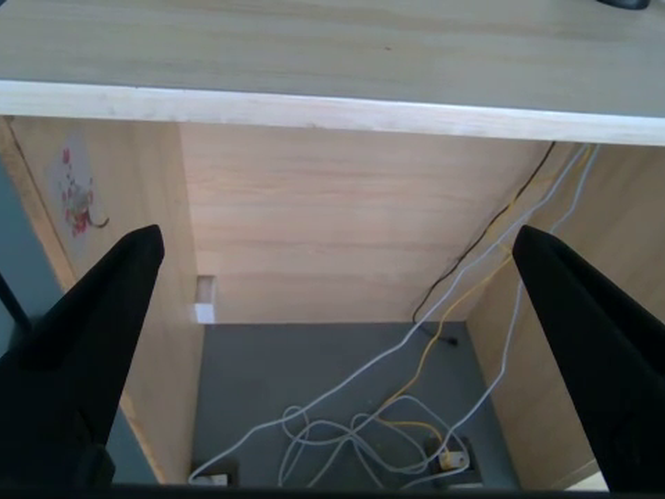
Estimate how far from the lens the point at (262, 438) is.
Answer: approximately 110.6 centimeters
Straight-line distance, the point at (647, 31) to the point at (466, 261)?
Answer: approximately 85.4 centimeters
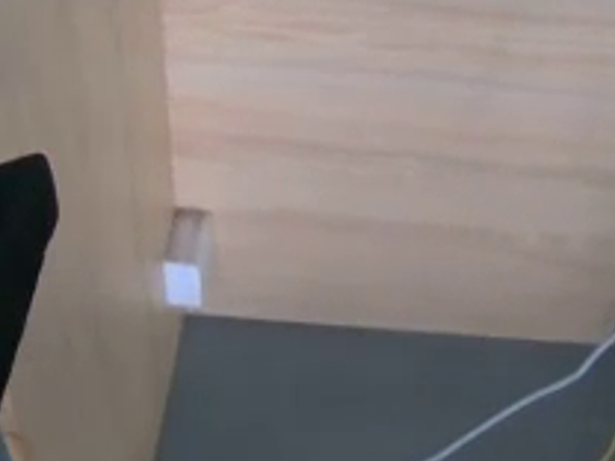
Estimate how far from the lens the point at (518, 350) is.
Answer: approximately 134.5 centimeters
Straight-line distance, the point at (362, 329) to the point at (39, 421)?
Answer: approximately 71.1 centimeters
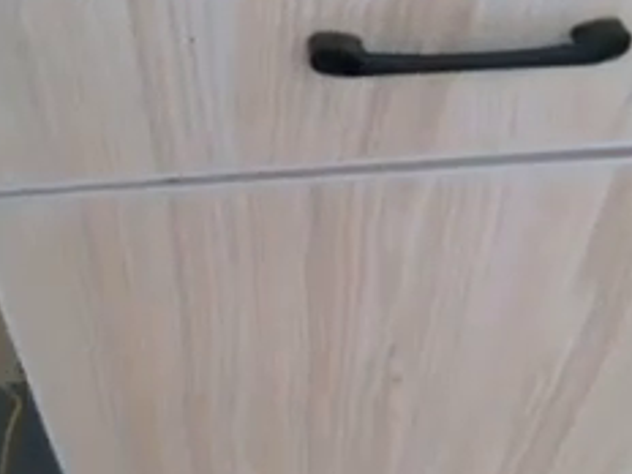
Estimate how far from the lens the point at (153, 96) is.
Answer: approximately 36.3 centimeters
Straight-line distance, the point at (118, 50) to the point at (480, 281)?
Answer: approximately 23.8 centimeters
